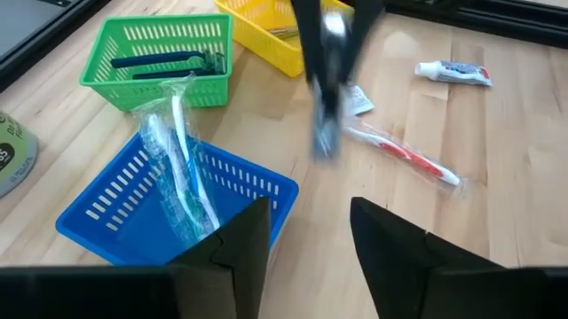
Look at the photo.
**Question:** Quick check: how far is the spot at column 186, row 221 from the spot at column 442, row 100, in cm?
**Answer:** 33.0

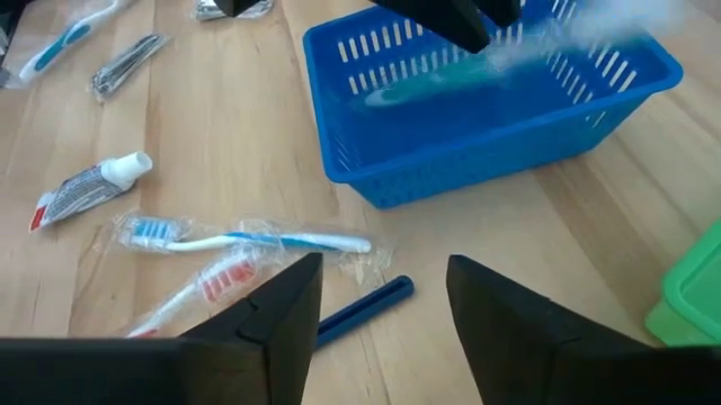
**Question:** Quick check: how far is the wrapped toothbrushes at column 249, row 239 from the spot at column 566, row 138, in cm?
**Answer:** 17.8

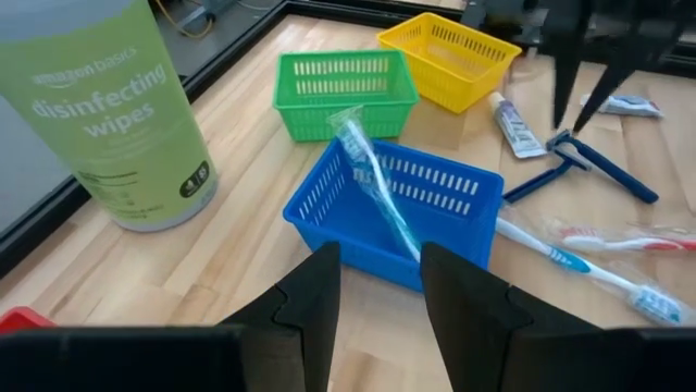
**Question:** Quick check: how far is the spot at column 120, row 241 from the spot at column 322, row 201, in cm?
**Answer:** 18.9

